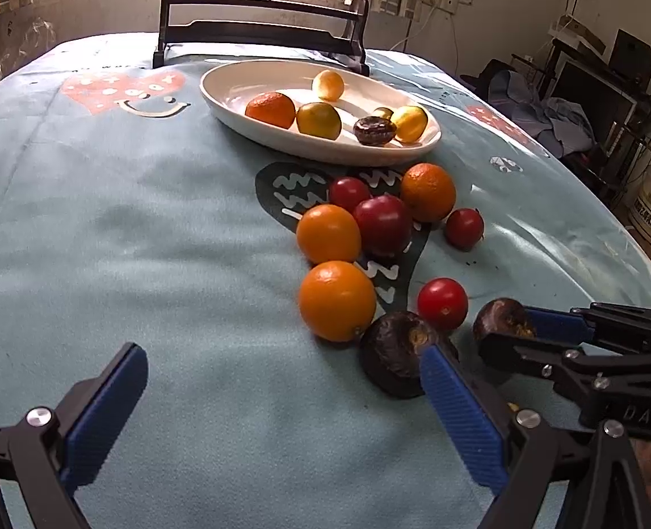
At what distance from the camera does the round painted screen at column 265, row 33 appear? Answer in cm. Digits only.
49.5
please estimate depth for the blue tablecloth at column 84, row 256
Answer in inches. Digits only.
6.5
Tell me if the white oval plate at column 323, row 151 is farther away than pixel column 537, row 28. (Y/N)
N.
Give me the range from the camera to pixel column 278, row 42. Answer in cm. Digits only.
51.2
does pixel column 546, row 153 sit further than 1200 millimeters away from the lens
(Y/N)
N.
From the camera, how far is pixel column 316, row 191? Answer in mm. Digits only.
263
